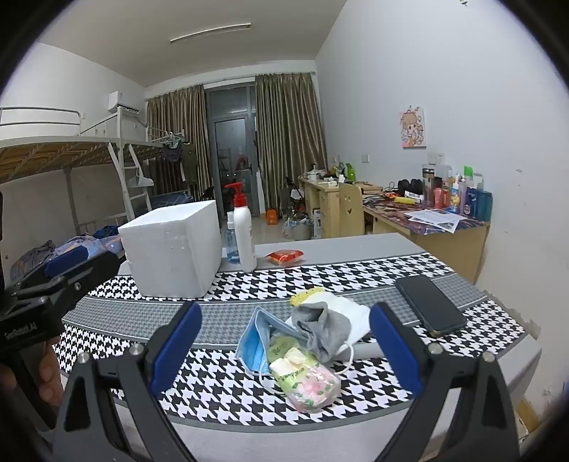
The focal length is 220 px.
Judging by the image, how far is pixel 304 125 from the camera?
3523 millimetres

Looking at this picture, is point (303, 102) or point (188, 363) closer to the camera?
point (188, 363)

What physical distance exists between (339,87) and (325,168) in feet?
5.18

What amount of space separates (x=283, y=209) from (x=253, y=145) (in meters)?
1.37

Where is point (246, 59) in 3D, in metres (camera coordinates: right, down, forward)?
(-0.693, -3.322, 2.871)

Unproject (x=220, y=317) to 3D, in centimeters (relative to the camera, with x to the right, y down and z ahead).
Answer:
(-10.8, 12.6, 34.0)

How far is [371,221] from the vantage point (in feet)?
3.81

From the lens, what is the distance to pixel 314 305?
0.877 feet

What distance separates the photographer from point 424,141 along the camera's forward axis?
114.5 cm

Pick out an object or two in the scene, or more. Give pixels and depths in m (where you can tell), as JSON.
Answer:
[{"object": "blue face mask", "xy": [253, 343], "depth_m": 0.251}, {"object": "white cloth", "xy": [350, 313], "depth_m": 0.297}, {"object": "worktop", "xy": [220, 387], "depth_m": 0.208}, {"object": "small clear spray bottle", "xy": [232, 238]}, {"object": "grey sock", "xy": [322, 325], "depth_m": 0.231}, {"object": "red snack packet", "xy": [284, 256], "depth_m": 0.504}]

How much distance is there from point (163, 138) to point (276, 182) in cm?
209.8

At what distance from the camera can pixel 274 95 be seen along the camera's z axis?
3.29m

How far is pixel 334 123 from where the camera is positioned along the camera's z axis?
2.95 meters

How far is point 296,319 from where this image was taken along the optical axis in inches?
11.27

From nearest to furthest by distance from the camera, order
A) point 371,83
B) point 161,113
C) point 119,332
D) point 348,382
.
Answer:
point 348,382, point 119,332, point 371,83, point 161,113

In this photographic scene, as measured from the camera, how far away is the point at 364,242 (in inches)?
23.82

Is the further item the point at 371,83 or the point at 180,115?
the point at 180,115

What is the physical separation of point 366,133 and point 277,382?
2.40 meters
